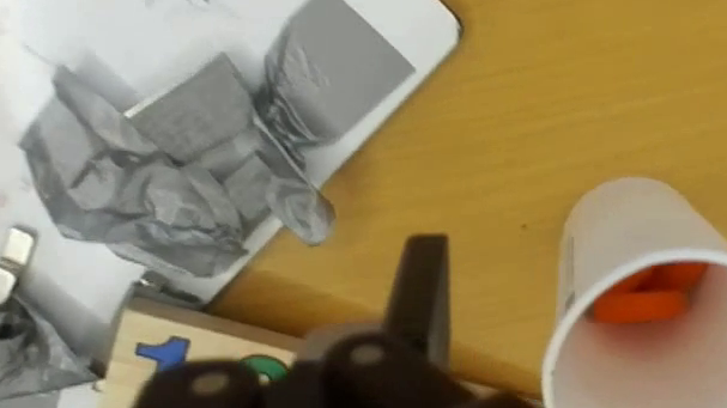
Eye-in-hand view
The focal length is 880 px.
Who is nearer to the camera, the white cup at (x=631, y=224) or pixel (x=182, y=74)?
[A] the white cup at (x=631, y=224)
[B] pixel (x=182, y=74)
=> [A] the white cup at (x=631, y=224)
Measure how much further back pixel (x=88, y=221) is relative to pixel (x=394, y=347).
[A] 42.9 centimetres
[B] 25.2 centimetres
[C] 73.0 centimetres
[D] 124.2 centimetres
=> [B] 25.2 centimetres
Depth of pixel (x=211, y=293) from the viewer?
[A] 38.7 centimetres
[B] 61.3 centimetres
=> [A] 38.7 centimetres
Is the distance from the camera to pixel (x=339, y=396) greater than the distance to pixel (x=441, y=158)?
[A] No
[B] Yes
=> [A] No
Estimate how far from the lens pixel (x=359, y=300) is.
[A] 78.7 centimetres
[B] 38.9 centimetres
[C] 19.3 centimetres
[D] 159.0 centimetres
=> [B] 38.9 centimetres
Can you estimate how far pixel (x=211, y=293) is from the white cup at (x=631, y=224)?
[A] 169.6 centimetres
[B] 18.3 centimetres
[C] 80.8 centimetres
[D] 38.5 centimetres
=> [B] 18.3 centimetres
